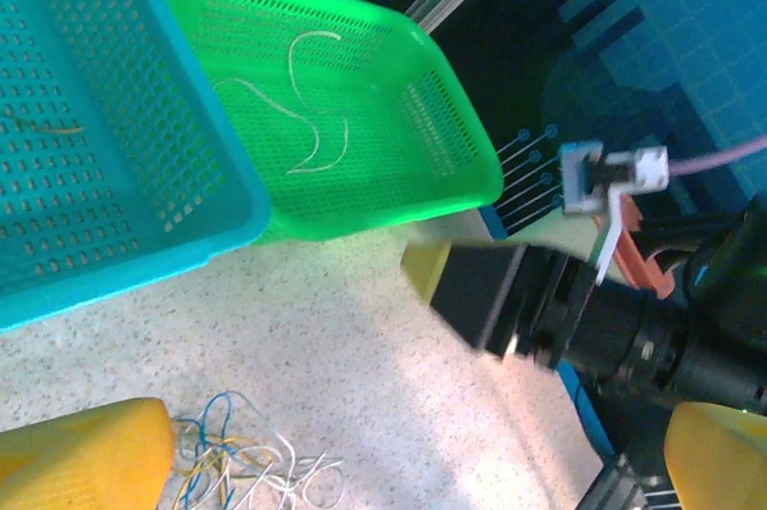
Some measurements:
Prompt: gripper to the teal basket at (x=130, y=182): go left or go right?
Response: Left

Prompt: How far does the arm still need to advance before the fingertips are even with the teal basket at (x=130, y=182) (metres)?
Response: 0.289 m

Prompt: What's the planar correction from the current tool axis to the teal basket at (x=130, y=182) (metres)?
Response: Left 0.222 m; down 0.057 m

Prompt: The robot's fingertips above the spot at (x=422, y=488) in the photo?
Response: Yes

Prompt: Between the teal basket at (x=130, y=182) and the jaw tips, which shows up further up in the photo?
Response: The teal basket at (x=130, y=182)

